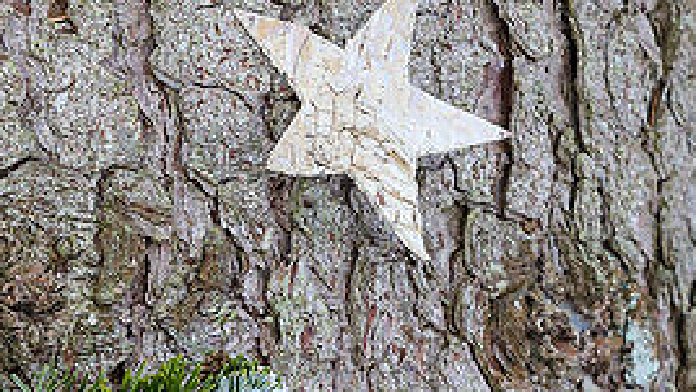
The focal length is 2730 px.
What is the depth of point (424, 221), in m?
0.743
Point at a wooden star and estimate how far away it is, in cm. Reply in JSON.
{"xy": [364, 110], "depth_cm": 73.2}
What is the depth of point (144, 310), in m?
0.716
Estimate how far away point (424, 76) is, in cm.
74.3
